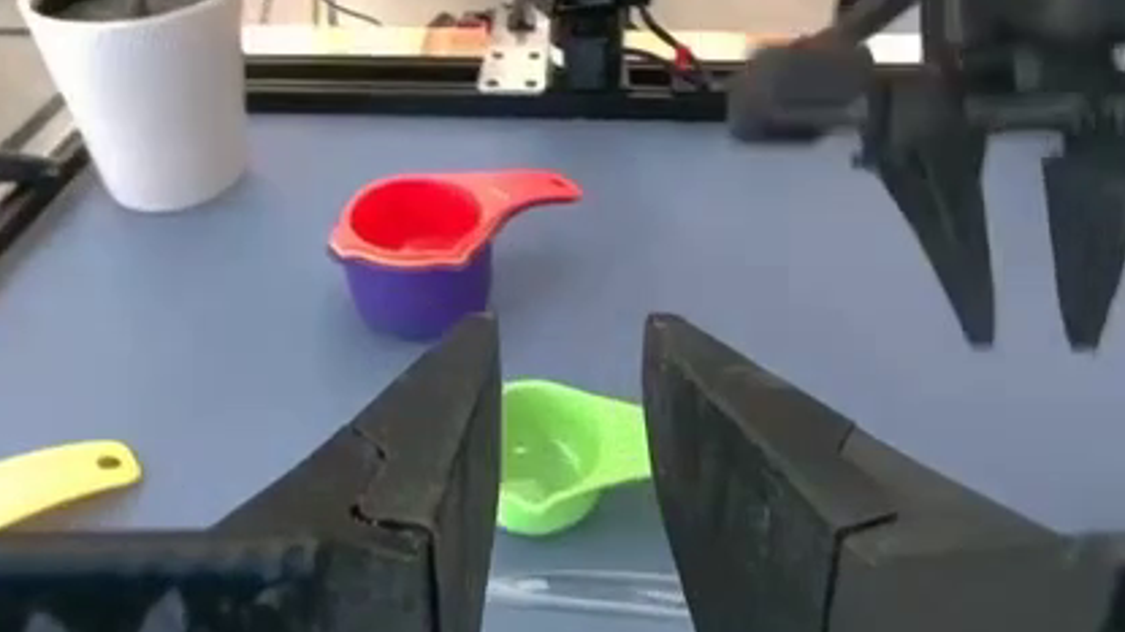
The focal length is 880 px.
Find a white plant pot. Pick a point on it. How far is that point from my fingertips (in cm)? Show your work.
Where the fingertips would meet: pixel (574, 351), depth ≈ 11.0 cm
White plant pot: pixel (145, 71), depth ≈ 51.1 cm
Ahead = object depth - fingertip depth = 51.1 - 11.0 = 40.1 cm
Right of the fingertips ≈ -21.3 cm
Down from the fingertips ≈ -9.2 cm
Distance = sqrt(ahead^2 + right^2 + down^2) = sqrt(40.1^2 + (-21.3)^2 + (-9.2)^2) = 46.3 cm
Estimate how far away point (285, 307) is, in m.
0.495
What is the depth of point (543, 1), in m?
0.657
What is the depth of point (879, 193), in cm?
58.2
